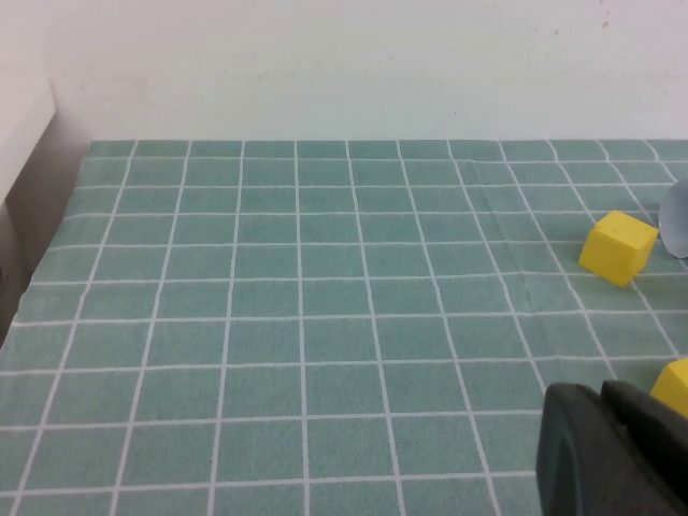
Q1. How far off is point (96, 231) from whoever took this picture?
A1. Close to 533 mm.

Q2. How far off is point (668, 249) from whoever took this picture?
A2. Close to 544 mm.

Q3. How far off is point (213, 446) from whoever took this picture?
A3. Close to 377 mm.

